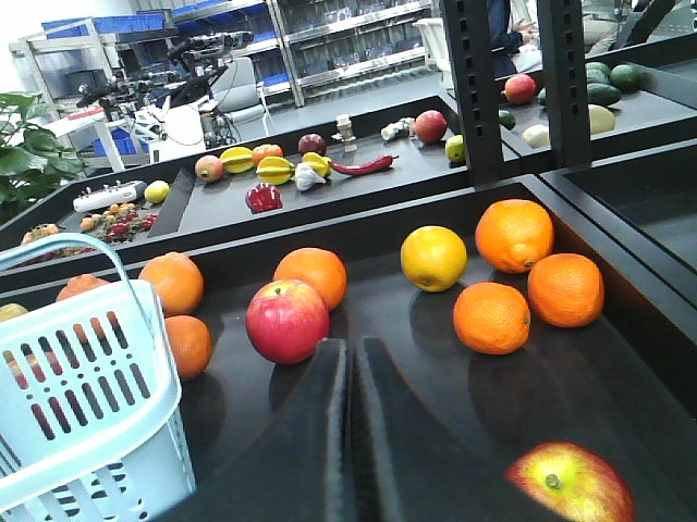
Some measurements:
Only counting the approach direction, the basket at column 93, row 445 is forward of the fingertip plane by 6 in.
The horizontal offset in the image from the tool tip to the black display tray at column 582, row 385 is 8 in to the right.
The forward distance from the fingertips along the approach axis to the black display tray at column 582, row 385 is 12 in.
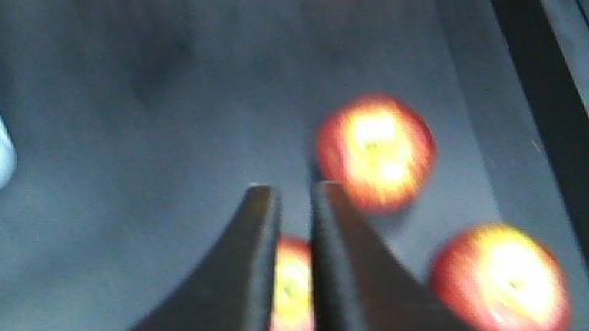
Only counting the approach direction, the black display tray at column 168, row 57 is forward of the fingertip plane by 14 in.
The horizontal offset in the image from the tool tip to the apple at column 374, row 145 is 2 in to the right.
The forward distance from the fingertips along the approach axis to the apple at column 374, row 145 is 9 in.
